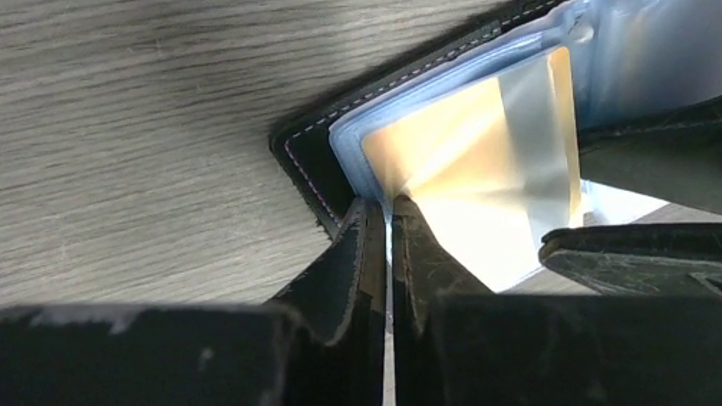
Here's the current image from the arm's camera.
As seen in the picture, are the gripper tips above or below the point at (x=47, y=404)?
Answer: In the picture, the gripper tips are above the point at (x=47, y=404).
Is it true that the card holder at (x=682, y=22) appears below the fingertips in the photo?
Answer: No.
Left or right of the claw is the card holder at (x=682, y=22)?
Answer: Right, judging by the image.
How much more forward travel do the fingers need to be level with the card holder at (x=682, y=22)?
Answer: 3.5 cm along the approach axis.
